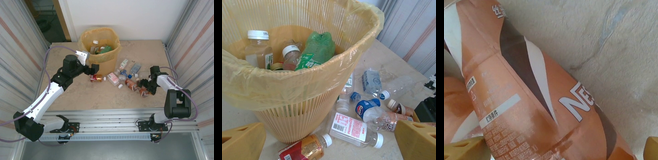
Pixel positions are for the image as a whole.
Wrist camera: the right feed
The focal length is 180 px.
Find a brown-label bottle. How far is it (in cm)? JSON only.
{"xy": [535, 108], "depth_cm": 7.0}
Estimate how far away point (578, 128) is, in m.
0.070
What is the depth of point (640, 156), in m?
0.124
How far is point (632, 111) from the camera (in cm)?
11.2
